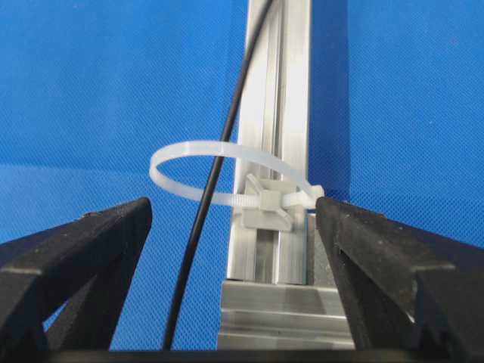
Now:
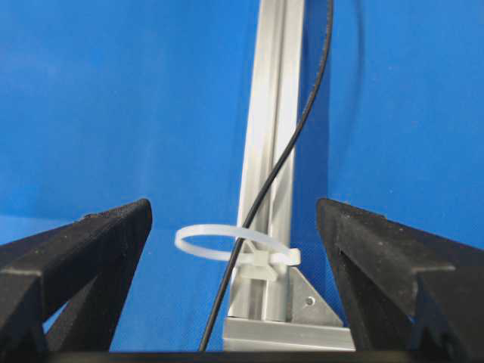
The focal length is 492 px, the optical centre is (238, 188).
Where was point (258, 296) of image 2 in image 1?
[267, 252]
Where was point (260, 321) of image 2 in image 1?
[270, 284]
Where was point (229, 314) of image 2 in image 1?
[229, 276]
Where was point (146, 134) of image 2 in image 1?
[119, 57]
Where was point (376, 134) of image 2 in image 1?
[412, 52]
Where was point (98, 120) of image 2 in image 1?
[59, 41]
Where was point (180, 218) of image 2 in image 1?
hidden
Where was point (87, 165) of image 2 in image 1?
[44, 96]
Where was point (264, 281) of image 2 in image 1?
[275, 232]
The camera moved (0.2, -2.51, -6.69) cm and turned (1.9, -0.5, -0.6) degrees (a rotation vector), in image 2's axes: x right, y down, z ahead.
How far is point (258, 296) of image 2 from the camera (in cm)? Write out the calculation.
Same point in image 1: (267, 252)
Lens distortion: small
Without the rotation = (267, 252) rotated by (-1.9, 0.5, 0.6) degrees = (271, 269)
Disparity in y = 269 - 296 = -27 px
Pixels from centre = 269 - 188 = 81 px
Depth = (focal length × move down - pixels from centre × move ahead) / disparity = (492 × (-2.51) - 81 × (-6.69)) / (-27) = (-1234.92 - (-541.89)) / (-27) = -693.03 / (-27) = 25.7 cm
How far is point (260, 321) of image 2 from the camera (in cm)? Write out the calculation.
Same point in image 1: (270, 284)
Lens distortion: small
Without the rotation = (270, 284) rotated by (-1.9, 0.5, 0.6) degrees = (273, 301)
Disparity in y = 301 - 321 = -20 px
Pixels from centre = 301 - 188 = 113 px
Depth = (focal length × move down - pixels from centre × move ahead) / disparity = (492 × (-2.51) - 113 × (-6.69)) / (-20) = (-1234.92 - (-755.97)) / (-20) = -478.95 / (-20) = 23.9 cm
